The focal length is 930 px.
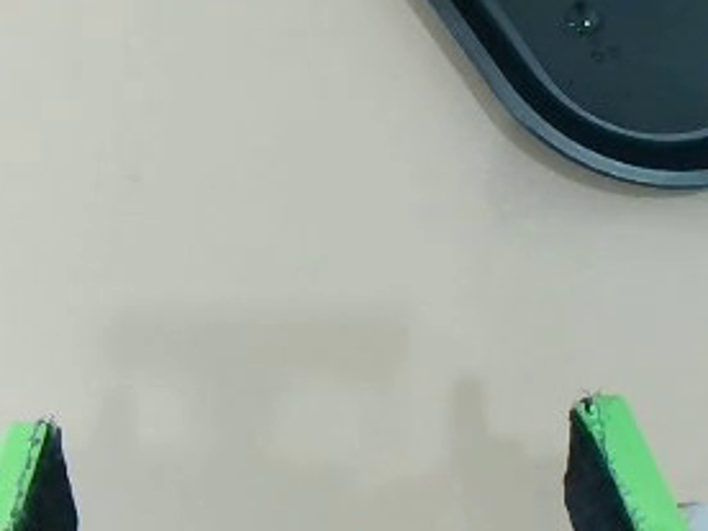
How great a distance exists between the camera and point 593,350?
9.63 inches

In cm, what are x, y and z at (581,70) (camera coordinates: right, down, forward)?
(6.1, -5.2, 24.0)

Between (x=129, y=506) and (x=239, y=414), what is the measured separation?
43 mm

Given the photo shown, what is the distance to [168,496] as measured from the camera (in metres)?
0.255

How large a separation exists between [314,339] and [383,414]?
2.7 centimetres

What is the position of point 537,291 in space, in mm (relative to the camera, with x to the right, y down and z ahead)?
(49, 7, 246)

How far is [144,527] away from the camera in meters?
0.255

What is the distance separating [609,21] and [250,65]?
0.100 meters

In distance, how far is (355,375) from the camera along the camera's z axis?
25.0 cm

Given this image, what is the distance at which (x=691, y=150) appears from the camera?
237 millimetres

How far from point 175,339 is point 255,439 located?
3.5 centimetres

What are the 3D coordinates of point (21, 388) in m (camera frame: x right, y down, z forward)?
(-0.096, 0.037, 0.259)

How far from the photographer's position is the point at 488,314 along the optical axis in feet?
0.811

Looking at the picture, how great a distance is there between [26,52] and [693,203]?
0.197 meters

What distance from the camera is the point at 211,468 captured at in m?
0.253

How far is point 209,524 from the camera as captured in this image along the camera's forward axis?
0.253 metres

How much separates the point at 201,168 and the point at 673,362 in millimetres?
140

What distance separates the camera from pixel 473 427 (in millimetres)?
247
